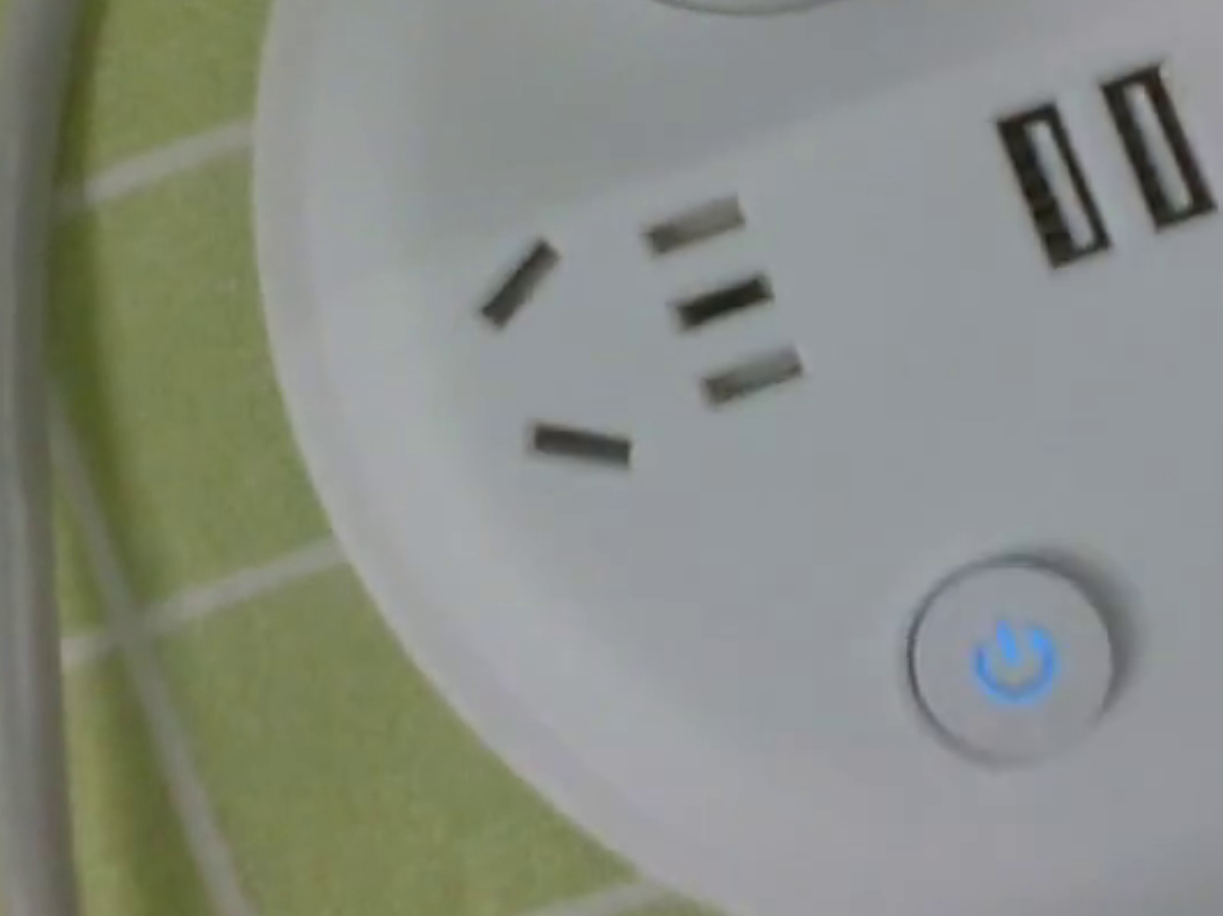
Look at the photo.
Query: Tell me if the round button @ 1011,633 would slide into a 3 centimetres opening without touching the sides. Reply YES or NO.
Result: YES
Query: What's the z-distance of the round button @ 1011,633 from the camera? Report lengths in cm. Just the number.
Result: 15
